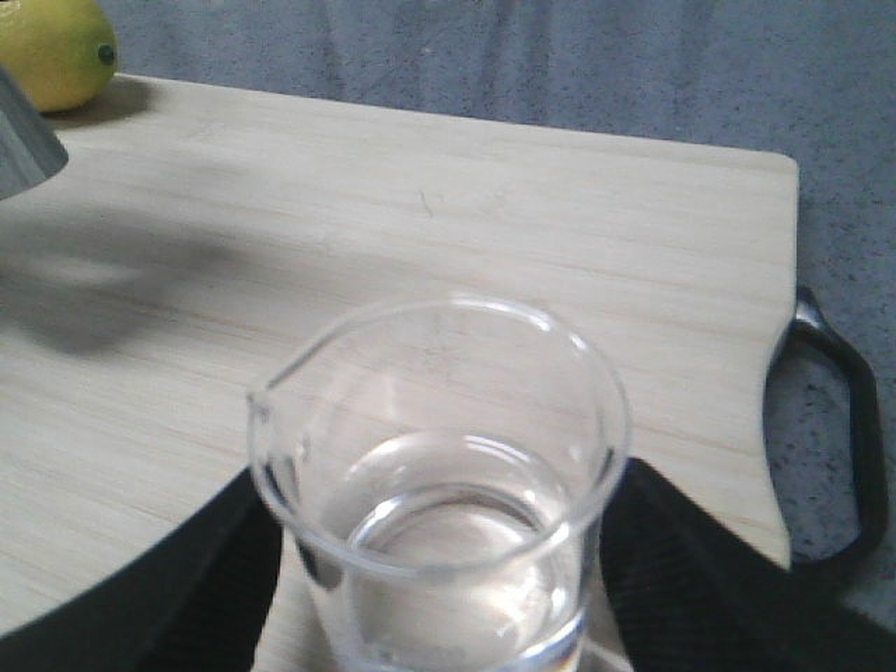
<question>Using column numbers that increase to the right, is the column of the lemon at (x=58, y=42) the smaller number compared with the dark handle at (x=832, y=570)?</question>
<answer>yes</answer>
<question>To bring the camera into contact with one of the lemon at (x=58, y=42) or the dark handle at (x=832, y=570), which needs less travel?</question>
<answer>the dark handle</answer>
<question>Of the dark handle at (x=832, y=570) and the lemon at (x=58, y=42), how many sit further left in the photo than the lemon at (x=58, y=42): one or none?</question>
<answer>none</answer>
